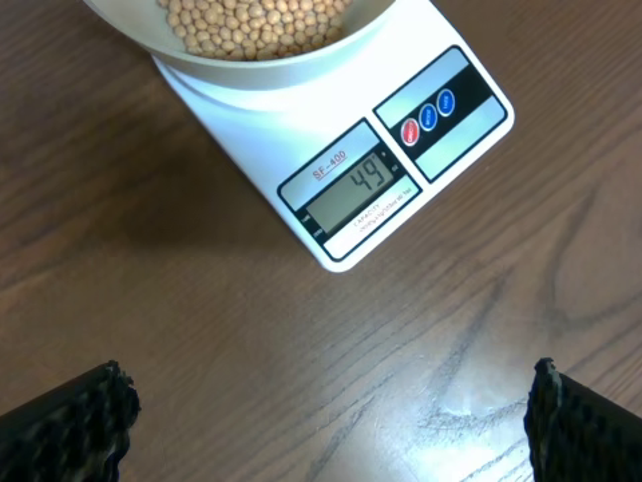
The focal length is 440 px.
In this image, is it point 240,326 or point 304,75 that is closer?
point 304,75

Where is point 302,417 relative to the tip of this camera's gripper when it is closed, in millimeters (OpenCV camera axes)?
(-13, 70, 160)

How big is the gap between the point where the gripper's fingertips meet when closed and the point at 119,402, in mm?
47

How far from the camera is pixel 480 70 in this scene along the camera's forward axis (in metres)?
0.260

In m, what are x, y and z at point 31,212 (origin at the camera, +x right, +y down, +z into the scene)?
(-0.171, -0.017, 0.261)

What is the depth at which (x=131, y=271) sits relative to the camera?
0.260 meters

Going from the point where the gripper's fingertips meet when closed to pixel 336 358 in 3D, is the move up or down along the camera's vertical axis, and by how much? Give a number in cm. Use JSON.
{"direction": "down", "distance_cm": 3.6}

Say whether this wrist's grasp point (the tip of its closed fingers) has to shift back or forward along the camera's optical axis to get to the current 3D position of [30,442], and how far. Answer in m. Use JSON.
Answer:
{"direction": "back", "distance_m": 0.025}

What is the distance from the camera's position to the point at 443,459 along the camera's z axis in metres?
0.256

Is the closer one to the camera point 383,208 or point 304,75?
point 304,75

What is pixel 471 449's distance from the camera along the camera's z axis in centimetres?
25.7

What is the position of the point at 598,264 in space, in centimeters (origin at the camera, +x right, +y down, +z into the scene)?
(17.8, 1.5, 27.1)

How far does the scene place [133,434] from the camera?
0.251 metres

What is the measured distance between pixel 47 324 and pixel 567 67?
1.192 ft

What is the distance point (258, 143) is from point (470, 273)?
149 mm

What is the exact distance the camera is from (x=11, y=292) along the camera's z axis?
256mm

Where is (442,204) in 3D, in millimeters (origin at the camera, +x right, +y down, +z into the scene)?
(76, -23, 270)

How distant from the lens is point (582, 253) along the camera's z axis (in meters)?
0.271

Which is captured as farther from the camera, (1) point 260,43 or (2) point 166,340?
(2) point 166,340

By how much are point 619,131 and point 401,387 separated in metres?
0.220

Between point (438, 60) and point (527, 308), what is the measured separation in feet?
0.529

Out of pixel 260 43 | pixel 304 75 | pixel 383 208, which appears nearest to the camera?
pixel 304 75

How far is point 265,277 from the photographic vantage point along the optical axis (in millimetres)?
262

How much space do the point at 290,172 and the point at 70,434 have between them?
18.6 cm

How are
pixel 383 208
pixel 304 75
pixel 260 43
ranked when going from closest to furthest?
1. pixel 304 75
2. pixel 260 43
3. pixel 383 208

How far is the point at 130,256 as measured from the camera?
0.261 meters

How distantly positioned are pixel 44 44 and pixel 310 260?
0.692 ft
